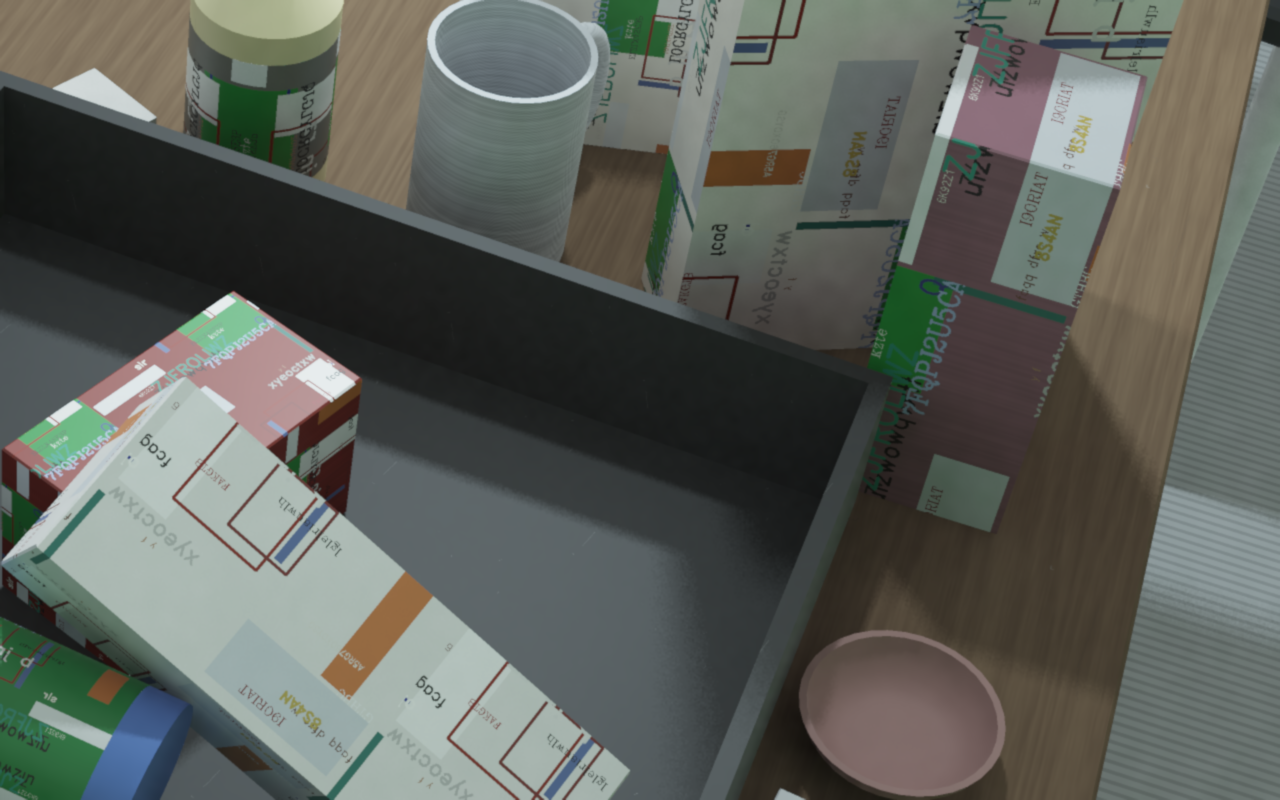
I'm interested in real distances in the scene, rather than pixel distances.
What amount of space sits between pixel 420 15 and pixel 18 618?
429 mm

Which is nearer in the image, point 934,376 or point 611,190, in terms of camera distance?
point 934,376

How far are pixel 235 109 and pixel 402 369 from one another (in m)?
0.135

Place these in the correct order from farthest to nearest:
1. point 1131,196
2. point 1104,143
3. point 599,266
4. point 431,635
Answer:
1. point 1131,196
2. point 599,266
3. point 1104,143
4. point 431,635

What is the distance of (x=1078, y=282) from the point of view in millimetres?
1113

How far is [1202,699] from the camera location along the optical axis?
2138 millimetres

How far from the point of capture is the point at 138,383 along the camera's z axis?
3.571ft

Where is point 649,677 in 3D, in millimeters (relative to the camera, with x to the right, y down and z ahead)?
(4, 109, 1127)

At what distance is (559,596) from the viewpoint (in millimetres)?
1149

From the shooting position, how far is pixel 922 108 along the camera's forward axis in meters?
1.185

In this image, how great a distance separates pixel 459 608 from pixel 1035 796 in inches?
9.35

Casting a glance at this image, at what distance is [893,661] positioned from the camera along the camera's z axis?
44.84 inches

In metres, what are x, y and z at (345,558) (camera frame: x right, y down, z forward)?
(-0.097, 0.052, 0.950)

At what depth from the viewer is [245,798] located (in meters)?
1.056

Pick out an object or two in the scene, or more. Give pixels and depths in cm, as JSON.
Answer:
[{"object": "bowl", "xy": [901, 715], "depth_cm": 113.1}]

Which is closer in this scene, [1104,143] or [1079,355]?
[1104,143]

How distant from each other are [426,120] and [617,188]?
13.4 centimetres

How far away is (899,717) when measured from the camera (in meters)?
1.130
